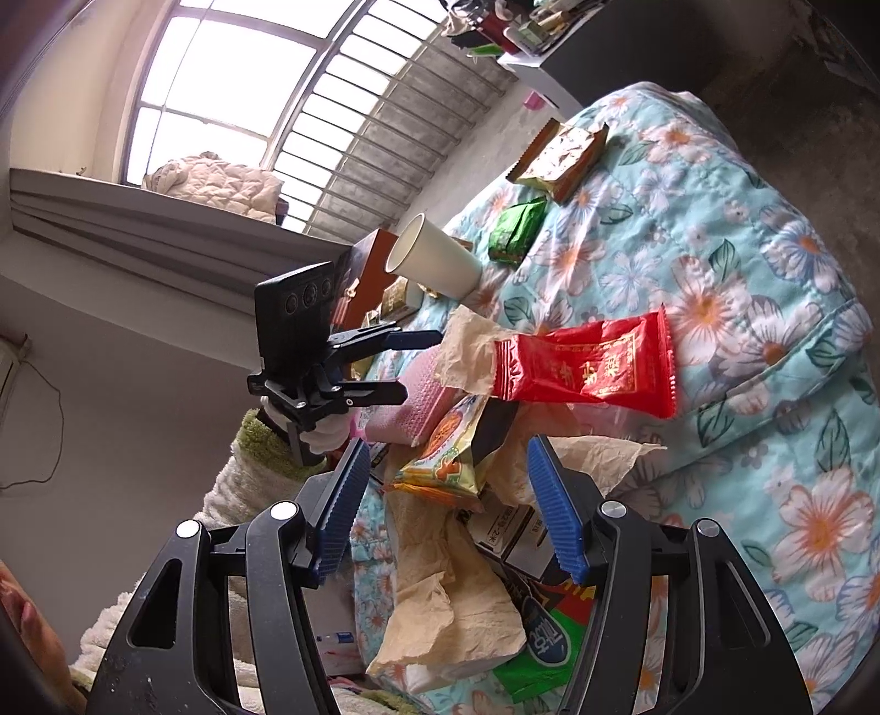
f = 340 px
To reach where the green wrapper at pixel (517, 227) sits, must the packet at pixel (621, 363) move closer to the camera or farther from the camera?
Farther
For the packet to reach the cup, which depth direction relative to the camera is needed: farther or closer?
Farther
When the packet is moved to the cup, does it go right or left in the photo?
Left
